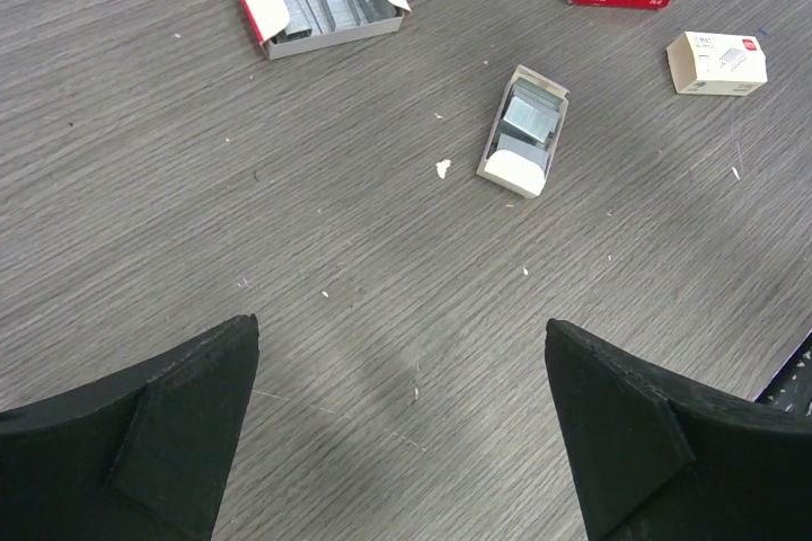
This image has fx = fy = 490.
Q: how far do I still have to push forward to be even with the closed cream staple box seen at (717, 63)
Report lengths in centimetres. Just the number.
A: 18.8
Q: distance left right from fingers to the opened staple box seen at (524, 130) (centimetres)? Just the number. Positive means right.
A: 5.7
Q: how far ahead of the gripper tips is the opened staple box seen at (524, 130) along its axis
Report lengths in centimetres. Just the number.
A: 11.8
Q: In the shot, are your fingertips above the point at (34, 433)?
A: yes
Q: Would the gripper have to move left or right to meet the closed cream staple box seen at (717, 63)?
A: right
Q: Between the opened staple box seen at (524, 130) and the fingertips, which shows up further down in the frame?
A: the fingertips
